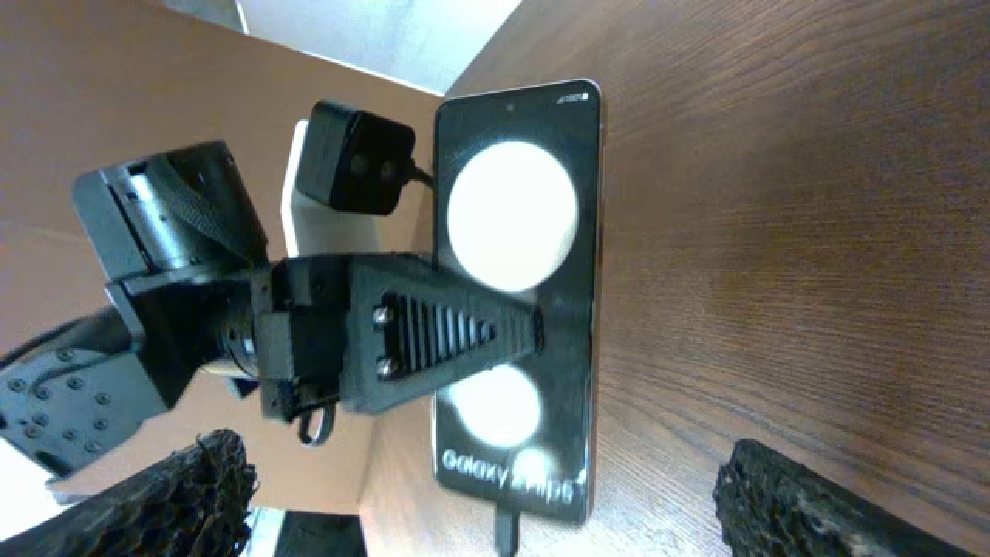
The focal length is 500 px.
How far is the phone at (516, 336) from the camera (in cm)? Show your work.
Actual span: about 15.7 cm
Edge pixels: (516, 509), (518, 90)
Span in pixels = sqrt((518 - 516)^2 + (509 - 90)^2) = 419 px
Distance from the camera = focal length * actual span / span in pixels = 500 * 15.7 / 419 = 18.7 cm
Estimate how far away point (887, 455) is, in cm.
15.3
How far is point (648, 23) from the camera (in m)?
0.34
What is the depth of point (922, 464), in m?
0.14
